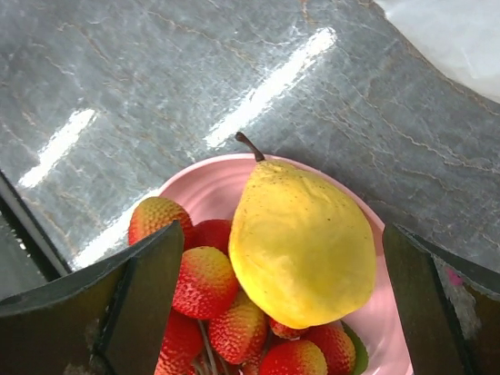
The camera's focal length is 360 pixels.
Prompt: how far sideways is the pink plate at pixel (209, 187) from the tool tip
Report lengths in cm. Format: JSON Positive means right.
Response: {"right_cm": -4.9}

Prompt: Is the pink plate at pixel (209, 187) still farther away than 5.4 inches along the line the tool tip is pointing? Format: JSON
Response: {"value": false}

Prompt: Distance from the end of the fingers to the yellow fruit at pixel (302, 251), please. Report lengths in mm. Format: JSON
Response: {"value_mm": 13}

